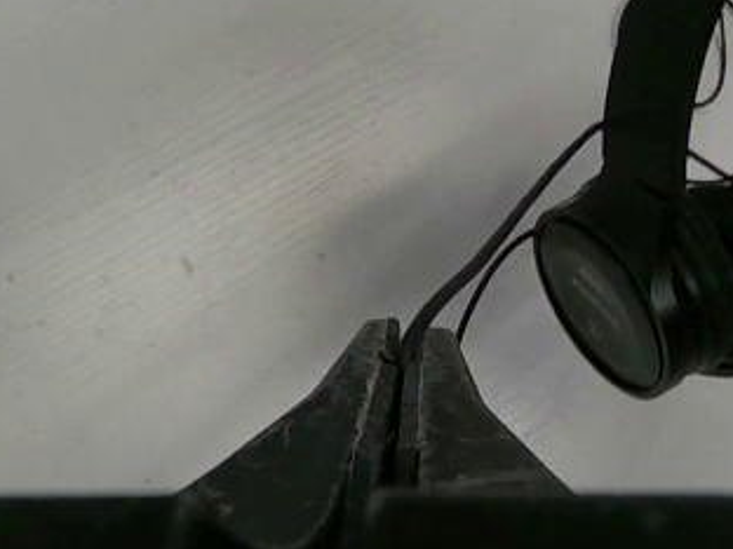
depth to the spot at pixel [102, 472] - 38.1cm
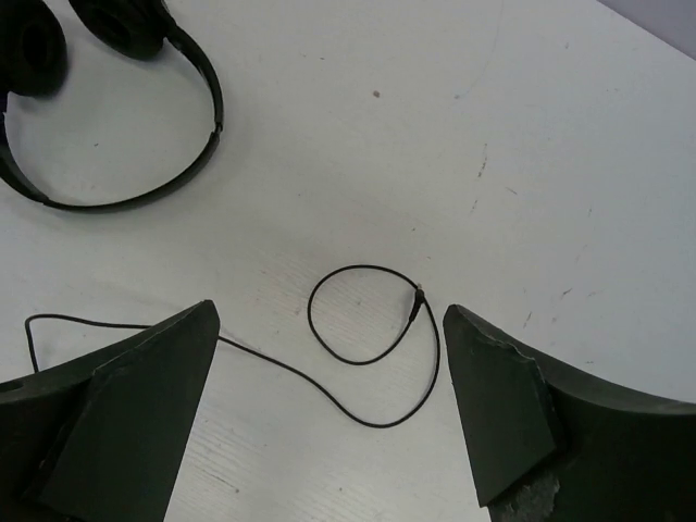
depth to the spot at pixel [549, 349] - 34.8cm
